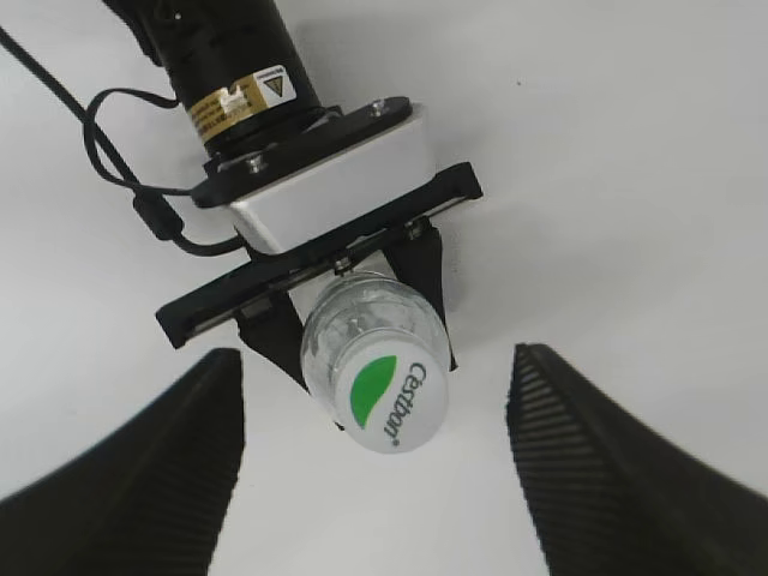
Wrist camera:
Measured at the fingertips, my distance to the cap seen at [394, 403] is 0.034 meters.
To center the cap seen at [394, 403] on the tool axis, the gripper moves 0.004 meters right and 0.023 meters down.
